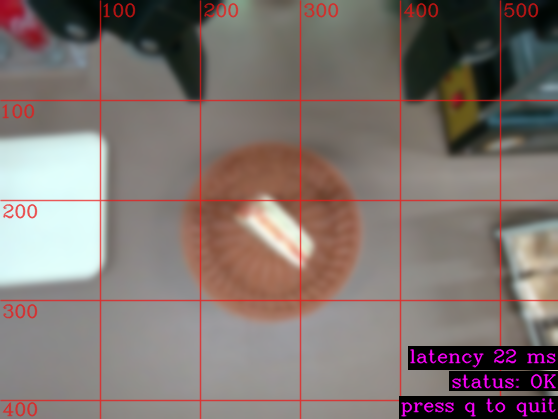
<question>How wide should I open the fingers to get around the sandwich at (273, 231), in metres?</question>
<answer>0.056</answer>
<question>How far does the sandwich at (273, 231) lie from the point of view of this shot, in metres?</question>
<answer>0.500</answer>
